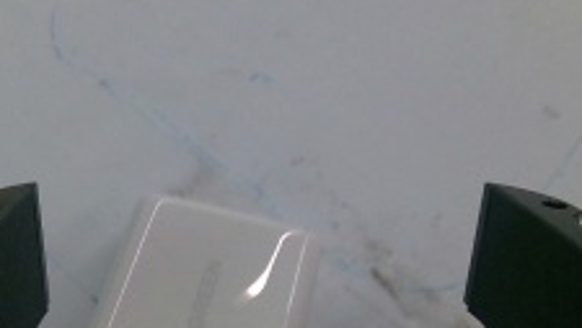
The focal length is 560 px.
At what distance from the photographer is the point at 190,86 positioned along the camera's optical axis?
18.8cm

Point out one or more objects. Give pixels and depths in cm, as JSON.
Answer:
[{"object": "small white plug-in charger", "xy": [203, 326], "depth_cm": 11.7}]

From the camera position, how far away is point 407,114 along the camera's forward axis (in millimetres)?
192

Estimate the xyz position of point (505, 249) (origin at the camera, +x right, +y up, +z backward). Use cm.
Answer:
(3.7, -1.5, -10.3)

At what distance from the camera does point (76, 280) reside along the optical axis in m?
0.146

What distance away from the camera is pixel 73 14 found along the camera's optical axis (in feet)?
0.655

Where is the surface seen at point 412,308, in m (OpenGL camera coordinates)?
(0.032, -0.039, -0.155)

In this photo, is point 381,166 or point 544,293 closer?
point 544,293

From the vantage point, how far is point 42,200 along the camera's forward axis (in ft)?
0.519

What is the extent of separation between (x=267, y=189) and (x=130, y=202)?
0.041m

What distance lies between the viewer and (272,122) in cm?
18.4

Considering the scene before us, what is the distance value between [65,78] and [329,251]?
0.104 metres

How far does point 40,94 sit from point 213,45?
0.062 m

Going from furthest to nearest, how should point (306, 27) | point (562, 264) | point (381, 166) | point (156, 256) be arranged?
1. point (306, 27)
2. point (381, 166)
3. point (156, 256)
4. point (562, 264)

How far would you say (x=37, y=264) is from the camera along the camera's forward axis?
0.100 meters

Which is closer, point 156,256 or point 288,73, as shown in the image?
point 156,256

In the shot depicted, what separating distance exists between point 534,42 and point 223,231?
14.4cm

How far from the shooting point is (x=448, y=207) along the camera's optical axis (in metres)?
0.174
